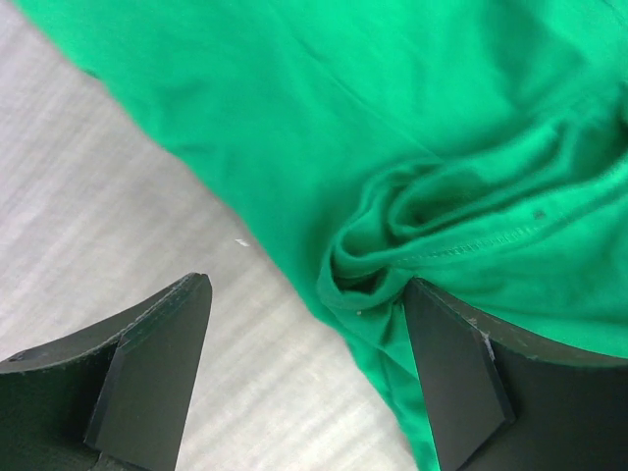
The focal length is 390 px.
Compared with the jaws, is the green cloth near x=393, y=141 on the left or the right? right
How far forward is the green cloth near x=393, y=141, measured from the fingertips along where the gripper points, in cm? 5.0 cm
